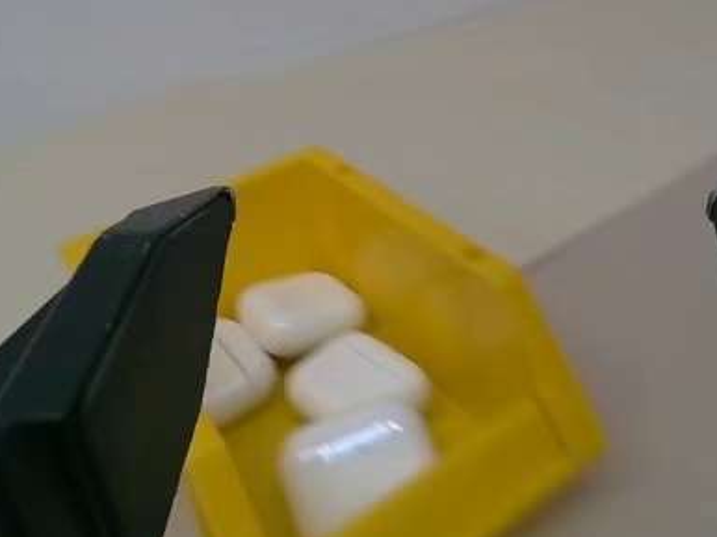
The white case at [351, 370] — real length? 4.9 cm
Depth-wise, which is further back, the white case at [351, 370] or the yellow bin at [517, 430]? The white case
